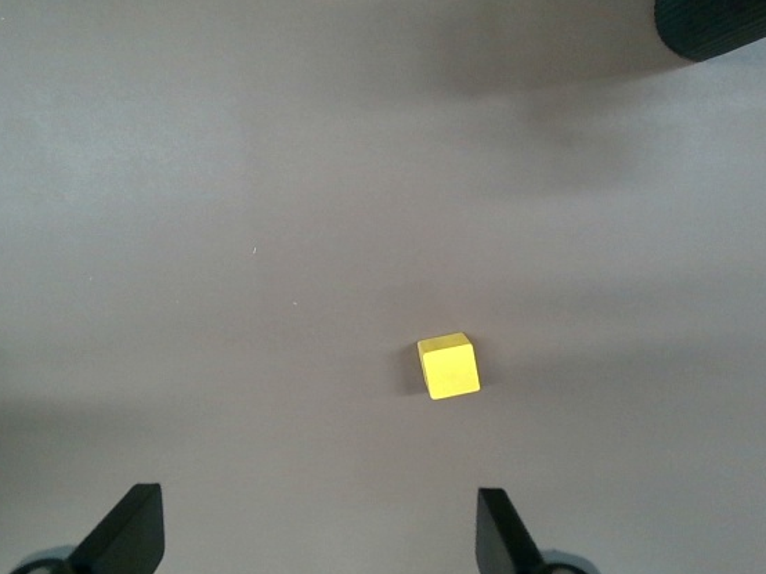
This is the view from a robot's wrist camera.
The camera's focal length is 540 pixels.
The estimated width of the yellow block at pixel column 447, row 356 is 5.1 centimeters.
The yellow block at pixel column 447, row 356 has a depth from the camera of 52.3 centimeters.
